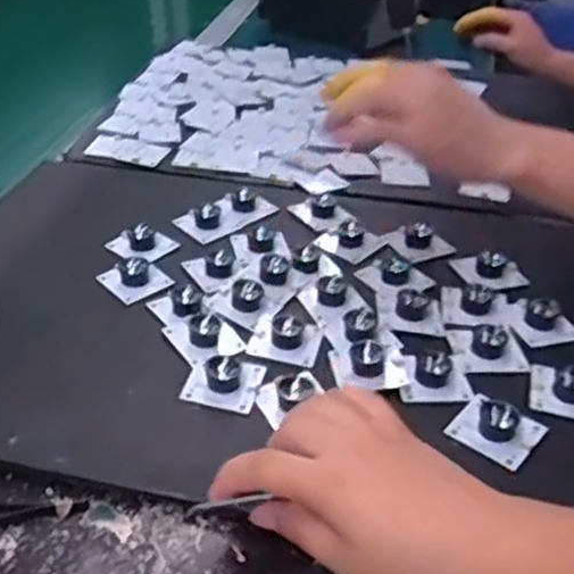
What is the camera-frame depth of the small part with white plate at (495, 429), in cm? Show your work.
Opposite edges: (460, 411), (532, 451)
Real span across the line of sight ≈ 4.7 cm
Apparent span = √((532 - 460)² + (451 - 411)²) = 82 px
Focal length ≈ 800 px
Distance from the camera = focal length × real span / apparent span = 800 × 4.7 / 82 = 45.9 cm
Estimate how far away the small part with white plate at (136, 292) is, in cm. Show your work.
Opposite edges: (96, 279), (174, 283)
Real span across the line of sight ≈ 5.8 cm
Apparent span = √((174 - 96)² + (283 - 279)²) = 78 px
Distance from the camera = focal length × real span / apparent span = 800 × 5.8 / 78 = 59.5 cm
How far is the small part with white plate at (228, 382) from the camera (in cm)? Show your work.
Opposite edges: (189, 373), (257, 391)
Real span across the line of sight ≈ 4.4 cm
Apparent span = √((257 - 189)² + (391 - 373)²) = 70 px
Distance from the camera = focal length × real span / apparent span = 800 × 4.4 / 70 = 50.3 cm
